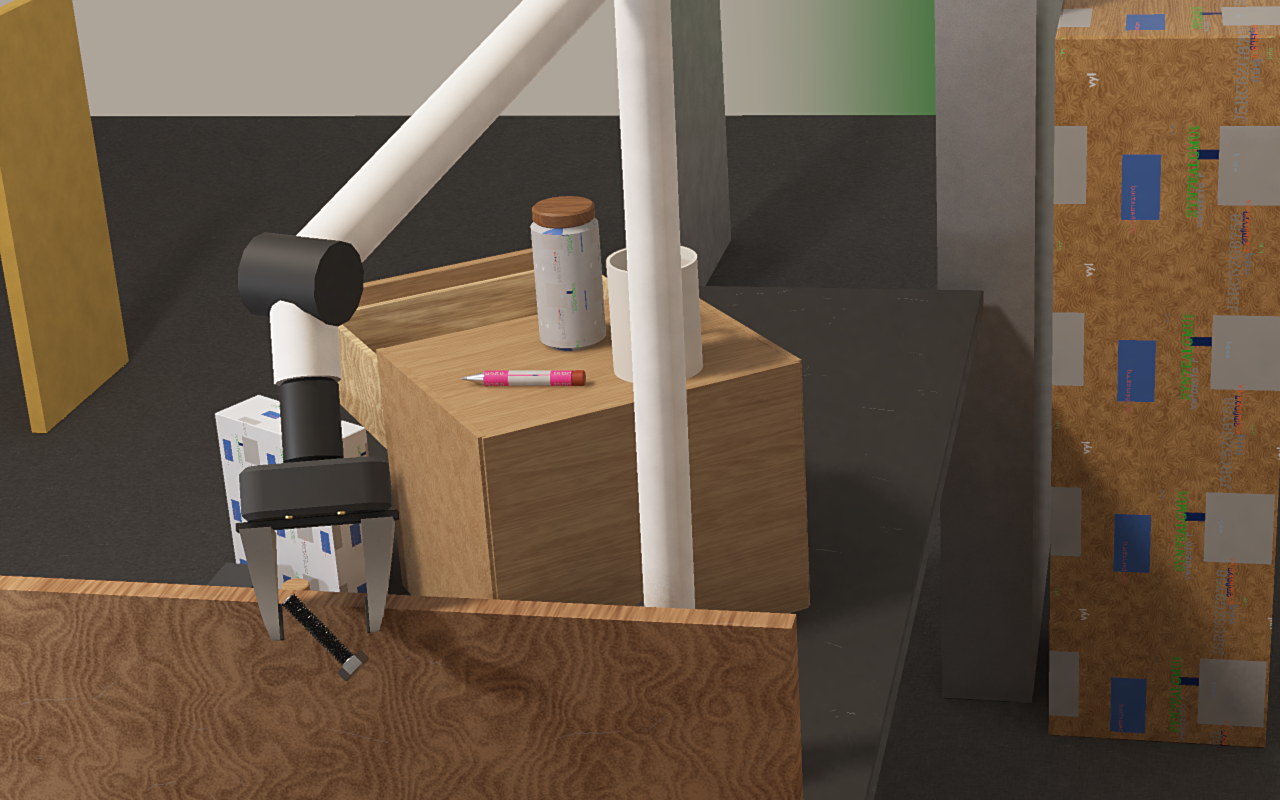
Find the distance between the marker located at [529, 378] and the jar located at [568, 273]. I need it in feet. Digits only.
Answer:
0.4
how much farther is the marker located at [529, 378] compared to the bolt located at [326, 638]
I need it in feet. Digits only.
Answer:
2.2
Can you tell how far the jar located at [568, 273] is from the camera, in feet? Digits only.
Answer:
7.2
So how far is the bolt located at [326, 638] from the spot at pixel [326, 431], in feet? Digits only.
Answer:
0.4
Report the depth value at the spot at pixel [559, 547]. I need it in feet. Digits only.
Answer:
7.0
